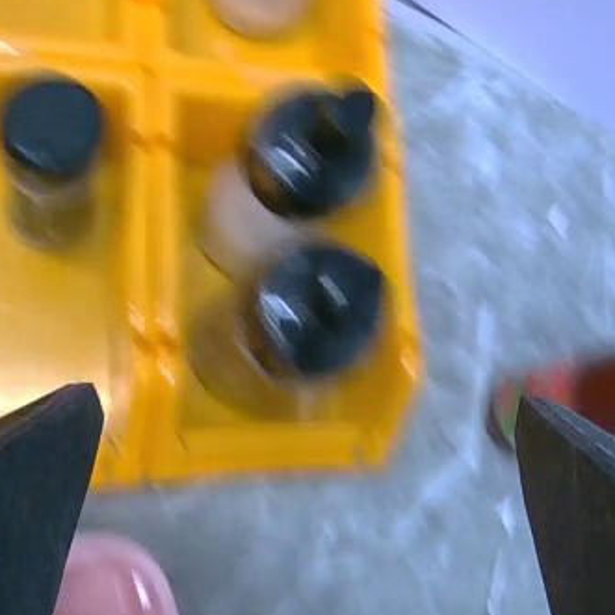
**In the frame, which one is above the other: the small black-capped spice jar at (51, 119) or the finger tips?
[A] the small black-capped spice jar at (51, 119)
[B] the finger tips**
A

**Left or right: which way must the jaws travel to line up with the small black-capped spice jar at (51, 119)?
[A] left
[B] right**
A

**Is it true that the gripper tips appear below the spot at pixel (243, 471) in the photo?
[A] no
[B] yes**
A

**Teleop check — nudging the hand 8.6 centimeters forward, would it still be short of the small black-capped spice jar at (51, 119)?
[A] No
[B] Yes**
B

